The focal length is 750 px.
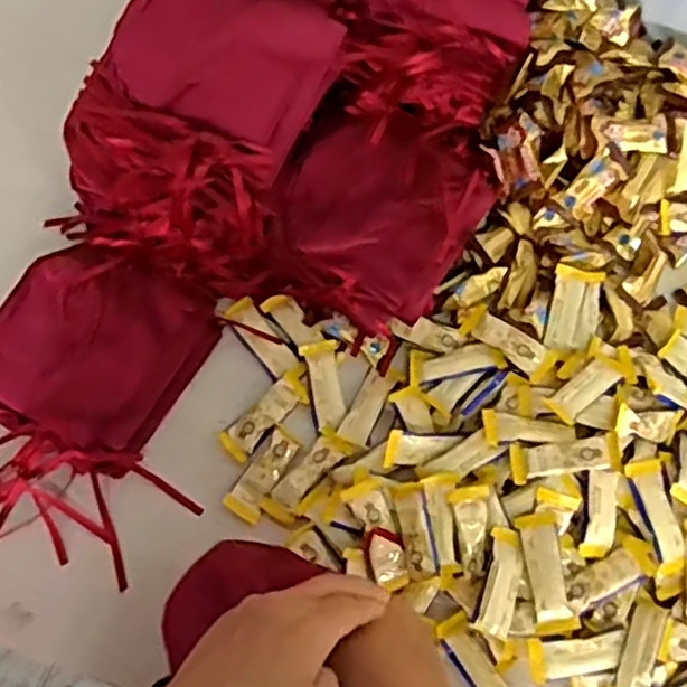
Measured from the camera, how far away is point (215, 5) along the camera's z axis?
552 millimetres

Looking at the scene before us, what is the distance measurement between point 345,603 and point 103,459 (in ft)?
0.885

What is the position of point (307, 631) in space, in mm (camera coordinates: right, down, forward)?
(-17, 138, 364)

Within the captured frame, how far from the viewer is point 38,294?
0.623 metres

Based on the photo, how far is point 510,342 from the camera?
61.6 centimetres

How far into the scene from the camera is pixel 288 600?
0.377 meters

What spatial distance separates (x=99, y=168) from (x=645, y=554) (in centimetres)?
51.4

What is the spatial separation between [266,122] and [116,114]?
11.0cm

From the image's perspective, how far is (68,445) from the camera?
58.3 centimetres

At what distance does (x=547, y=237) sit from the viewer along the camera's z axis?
0.663 metres

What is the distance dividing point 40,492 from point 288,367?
8.50 inches

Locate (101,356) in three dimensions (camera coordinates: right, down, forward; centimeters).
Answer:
(-19.2, 1.0, 60.6)

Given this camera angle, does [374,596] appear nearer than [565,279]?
Yes

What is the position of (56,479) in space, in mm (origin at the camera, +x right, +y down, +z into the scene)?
(-226, 107, 607)

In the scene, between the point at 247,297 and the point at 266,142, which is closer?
the point at 266,142

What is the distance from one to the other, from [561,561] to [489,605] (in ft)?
0.215

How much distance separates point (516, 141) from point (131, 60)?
1.031 feet

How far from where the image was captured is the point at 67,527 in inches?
23.68

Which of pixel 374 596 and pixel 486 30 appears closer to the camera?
pixel 374 596

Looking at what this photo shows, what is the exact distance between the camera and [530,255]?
2.107 feet

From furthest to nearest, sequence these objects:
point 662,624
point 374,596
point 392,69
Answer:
point 392,69 → point 662,624 → point 374,596

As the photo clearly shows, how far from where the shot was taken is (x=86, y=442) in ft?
1.914

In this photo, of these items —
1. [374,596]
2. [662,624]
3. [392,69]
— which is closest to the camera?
[374,596]
